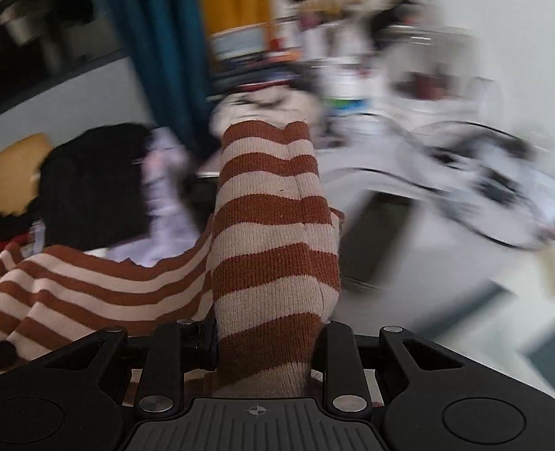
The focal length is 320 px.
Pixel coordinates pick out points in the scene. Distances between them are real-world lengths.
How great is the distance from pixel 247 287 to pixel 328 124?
2.412 feet

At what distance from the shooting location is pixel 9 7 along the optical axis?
5.137ft

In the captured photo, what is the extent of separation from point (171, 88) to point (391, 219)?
0.935m

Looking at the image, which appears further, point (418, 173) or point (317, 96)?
point (317, 96)

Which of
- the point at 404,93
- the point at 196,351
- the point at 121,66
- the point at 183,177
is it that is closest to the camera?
the point at 196,351

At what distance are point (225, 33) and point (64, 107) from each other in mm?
1753

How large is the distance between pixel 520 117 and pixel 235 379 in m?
0.701

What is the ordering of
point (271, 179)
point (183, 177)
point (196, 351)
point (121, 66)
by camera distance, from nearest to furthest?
point (196, 351), point (271, 179), point (183, 177), point (121, 66)

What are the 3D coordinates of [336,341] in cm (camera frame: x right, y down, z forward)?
(1.6, 3.1, 8.5)

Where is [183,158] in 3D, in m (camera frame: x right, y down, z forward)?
(-0.252, -0.180, 0.867)

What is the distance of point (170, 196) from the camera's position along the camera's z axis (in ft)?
2.678

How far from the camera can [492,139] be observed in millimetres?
588

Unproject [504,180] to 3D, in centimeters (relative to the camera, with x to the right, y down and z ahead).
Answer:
(42.4, -8.4, 51.4)

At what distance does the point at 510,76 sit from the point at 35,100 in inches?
109.96

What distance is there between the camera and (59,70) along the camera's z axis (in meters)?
2.053

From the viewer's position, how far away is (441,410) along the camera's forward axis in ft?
0.171

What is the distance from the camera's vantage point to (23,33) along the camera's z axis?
1761 mm

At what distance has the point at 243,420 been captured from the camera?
53mm

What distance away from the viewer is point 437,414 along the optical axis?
51 mm

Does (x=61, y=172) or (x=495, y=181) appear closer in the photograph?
(x=495, y=181)

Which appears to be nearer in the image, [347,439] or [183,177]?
[347,439]

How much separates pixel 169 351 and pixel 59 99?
2.710m

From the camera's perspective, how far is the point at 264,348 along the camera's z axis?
0.309 ft
